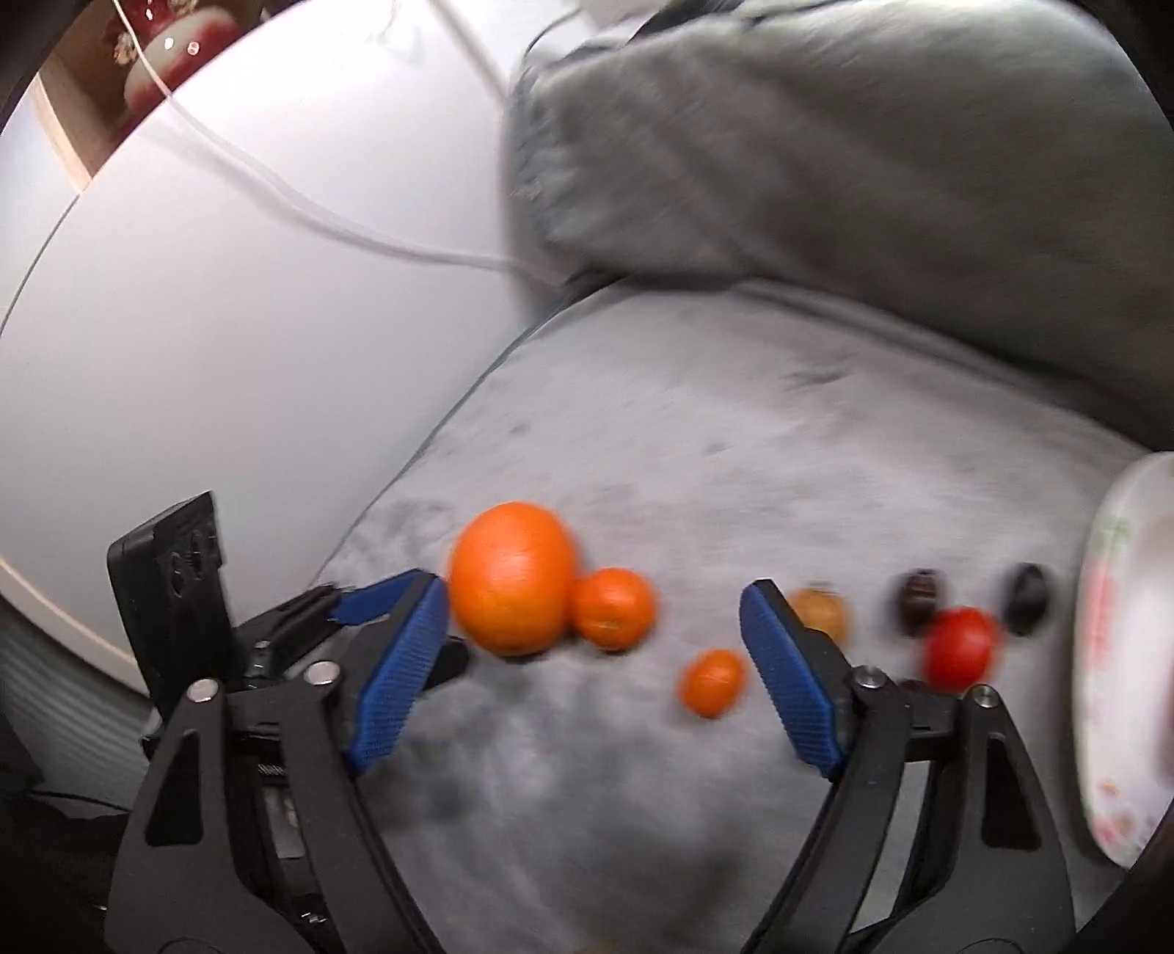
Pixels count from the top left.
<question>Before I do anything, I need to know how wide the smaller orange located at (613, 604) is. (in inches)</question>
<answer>1.5in</answer>
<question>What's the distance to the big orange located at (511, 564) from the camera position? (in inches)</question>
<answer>7.3in</answer>
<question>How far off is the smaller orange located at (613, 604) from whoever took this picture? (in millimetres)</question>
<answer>181mm</answer>
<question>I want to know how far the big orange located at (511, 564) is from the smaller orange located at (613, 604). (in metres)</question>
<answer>0.046m</answer>
